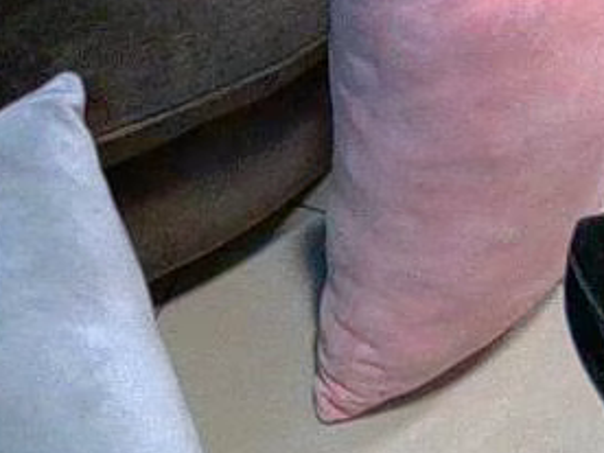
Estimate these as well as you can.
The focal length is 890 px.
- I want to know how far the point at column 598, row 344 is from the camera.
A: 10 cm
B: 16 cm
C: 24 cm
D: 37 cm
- A
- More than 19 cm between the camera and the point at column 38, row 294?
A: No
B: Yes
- B
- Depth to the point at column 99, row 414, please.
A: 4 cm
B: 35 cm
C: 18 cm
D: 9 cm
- B
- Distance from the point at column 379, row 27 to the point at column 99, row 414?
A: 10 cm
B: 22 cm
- B
